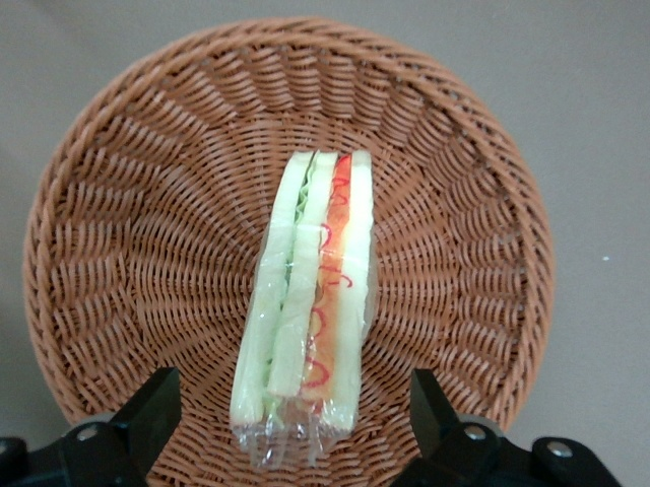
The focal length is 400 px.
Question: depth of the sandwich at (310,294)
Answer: roughly 16.8cm

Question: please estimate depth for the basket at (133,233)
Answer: roughly 25.9cm

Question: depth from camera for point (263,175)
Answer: roughly 25.0cm

